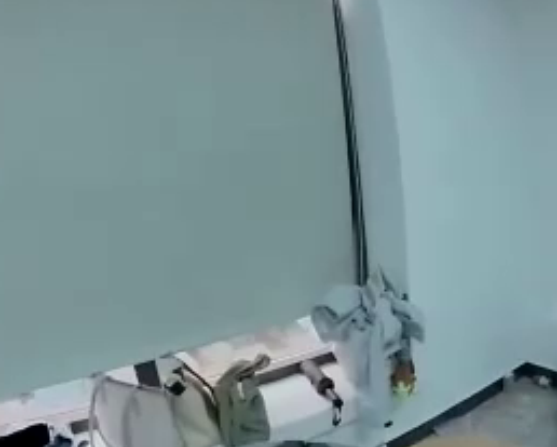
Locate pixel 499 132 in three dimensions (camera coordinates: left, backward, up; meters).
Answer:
(-0.995, -1.310, 0.452)

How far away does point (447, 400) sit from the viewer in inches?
46.02

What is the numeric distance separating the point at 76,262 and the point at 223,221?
0.480 metres

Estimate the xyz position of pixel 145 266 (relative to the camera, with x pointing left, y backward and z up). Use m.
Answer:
(0.420, -0.995, -0.127)

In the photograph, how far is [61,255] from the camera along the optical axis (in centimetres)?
89.6

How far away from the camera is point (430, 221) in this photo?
1118 millimetres

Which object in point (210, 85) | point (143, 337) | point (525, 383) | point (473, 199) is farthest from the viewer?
point (525, 383)

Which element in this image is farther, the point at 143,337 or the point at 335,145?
the point at 335,145

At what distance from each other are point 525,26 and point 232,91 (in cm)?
155.6

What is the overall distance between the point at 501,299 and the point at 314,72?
1.304 m

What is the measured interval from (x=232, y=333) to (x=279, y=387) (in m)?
0.296

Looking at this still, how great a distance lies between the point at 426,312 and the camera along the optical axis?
3.625 feet

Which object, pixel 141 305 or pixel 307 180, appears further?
pixel 307 180

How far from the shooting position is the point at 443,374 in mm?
1151

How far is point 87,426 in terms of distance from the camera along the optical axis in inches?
35.77

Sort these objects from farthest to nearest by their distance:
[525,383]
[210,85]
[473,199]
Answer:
[525,383], [473,199], [210,85]

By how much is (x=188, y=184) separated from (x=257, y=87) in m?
0.427

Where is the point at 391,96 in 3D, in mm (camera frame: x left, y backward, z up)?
(-383, -1084, 452)

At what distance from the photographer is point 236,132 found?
1.123 meters

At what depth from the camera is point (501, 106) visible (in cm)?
132.8

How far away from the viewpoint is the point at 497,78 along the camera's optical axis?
52.18 inches

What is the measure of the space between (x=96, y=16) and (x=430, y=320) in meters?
1.576
